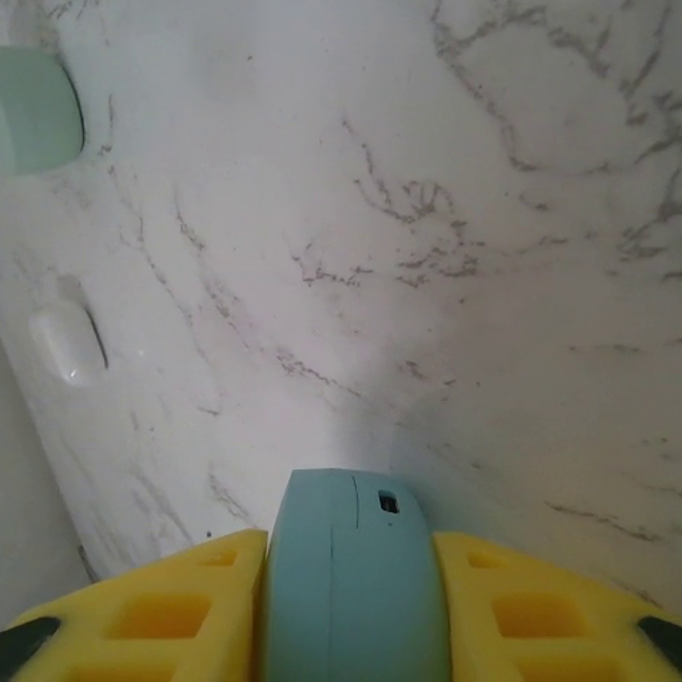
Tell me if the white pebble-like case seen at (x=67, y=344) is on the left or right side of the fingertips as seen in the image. Left
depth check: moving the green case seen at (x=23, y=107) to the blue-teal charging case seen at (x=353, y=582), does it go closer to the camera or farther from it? Closer
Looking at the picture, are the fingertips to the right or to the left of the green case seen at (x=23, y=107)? Right
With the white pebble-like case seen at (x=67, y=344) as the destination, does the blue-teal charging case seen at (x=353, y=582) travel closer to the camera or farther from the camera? Farther
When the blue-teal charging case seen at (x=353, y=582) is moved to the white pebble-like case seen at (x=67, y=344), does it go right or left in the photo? Left
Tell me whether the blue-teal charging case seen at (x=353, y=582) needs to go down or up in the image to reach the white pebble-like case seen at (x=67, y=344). Up
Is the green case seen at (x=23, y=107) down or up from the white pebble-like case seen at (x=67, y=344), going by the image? Up
